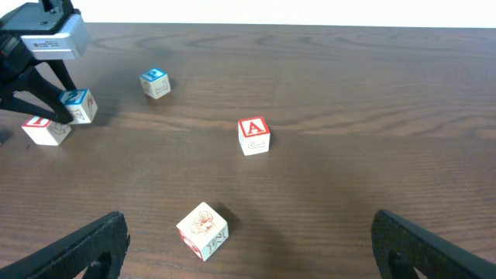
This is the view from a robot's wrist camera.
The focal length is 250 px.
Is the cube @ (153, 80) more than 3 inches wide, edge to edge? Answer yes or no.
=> No
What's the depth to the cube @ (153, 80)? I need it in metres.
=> 0.351 metres
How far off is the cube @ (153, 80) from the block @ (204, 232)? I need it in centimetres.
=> 23.7 centimetres
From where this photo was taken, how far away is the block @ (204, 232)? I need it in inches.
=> 7.9 inches
